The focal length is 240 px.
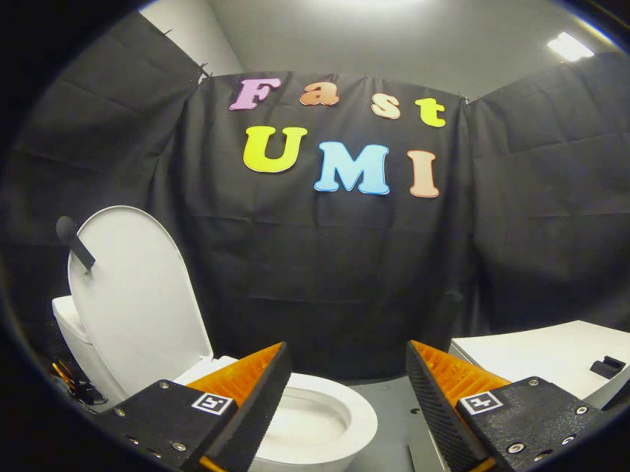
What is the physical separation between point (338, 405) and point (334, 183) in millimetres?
1016

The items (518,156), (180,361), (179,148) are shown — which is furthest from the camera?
(179,148)

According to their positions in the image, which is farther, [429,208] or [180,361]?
[429,208]

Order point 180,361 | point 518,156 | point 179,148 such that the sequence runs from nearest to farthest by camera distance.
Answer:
point 180,361 < point 518,156 < point 179,148

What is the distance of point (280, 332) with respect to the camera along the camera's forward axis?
109.2 cm

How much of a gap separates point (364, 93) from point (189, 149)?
1.025 meters

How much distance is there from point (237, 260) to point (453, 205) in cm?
113.0

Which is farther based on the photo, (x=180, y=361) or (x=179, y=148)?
(x=179, y=148)

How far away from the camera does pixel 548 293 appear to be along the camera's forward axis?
59.6 centimetres

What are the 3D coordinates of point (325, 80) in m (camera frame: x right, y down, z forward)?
(0.015, -1.072, 1.182)

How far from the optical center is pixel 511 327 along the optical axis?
2.411ft

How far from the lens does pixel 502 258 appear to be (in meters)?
0.857

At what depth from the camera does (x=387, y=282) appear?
111.8 centimetres

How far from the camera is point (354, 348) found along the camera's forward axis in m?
1.107

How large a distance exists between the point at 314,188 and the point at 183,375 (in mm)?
1000

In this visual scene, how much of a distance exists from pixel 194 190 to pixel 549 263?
1.634m

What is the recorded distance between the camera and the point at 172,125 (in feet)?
3.547

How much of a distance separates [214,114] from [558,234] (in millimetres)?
1789

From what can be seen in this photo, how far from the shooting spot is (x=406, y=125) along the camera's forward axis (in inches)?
45.93

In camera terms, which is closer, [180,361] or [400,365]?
[180,361]

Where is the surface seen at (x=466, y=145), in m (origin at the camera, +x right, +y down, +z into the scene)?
(0.839, -0.617, 1.109)

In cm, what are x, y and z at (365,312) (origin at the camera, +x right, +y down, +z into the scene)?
(23.5, 43.0, 111.1)

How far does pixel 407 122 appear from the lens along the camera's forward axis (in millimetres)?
1170
